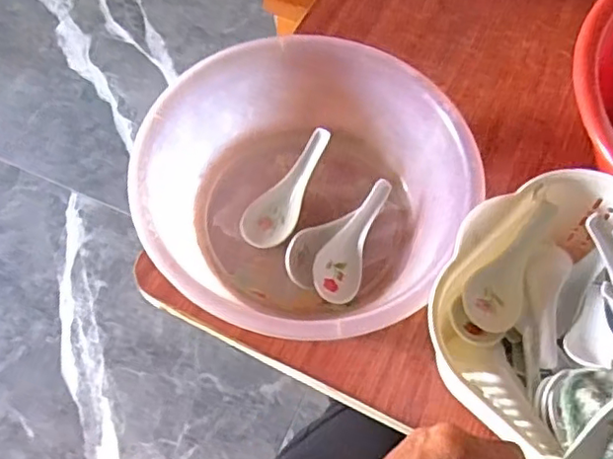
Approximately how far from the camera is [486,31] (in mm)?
703

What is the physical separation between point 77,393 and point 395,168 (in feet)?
2.208

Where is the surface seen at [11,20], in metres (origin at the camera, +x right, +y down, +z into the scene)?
(-0.649, -0.460, 1.359)

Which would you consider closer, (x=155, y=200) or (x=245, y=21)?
(x=155, y=200)

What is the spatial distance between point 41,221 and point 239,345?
74.9cm

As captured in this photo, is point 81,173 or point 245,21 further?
point 245,21

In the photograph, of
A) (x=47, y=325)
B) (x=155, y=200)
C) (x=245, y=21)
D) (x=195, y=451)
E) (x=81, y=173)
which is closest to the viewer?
(x=155, y=200)

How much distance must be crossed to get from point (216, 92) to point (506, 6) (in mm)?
368

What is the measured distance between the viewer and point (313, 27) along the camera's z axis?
2.303 ft

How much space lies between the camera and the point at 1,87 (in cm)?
127.6

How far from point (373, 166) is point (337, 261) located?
114mm

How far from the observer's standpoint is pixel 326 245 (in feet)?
1.815

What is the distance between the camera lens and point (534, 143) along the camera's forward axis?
2.085 ft

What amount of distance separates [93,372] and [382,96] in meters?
0.686

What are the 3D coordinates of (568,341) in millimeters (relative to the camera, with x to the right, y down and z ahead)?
(203, 87, 483)

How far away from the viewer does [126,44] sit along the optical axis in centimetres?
131.3

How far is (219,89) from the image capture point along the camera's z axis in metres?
0.571

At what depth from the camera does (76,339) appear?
1.020 meters

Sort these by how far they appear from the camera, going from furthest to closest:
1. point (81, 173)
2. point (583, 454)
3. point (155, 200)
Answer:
point (81, 173)
point (155, 200)
point (583, 454)

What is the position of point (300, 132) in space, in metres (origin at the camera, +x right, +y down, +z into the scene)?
(-0.006, -0.096, 0.618)

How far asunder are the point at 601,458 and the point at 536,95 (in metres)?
0.444

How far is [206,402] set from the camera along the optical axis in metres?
0.963

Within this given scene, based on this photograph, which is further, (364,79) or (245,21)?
(245,21)
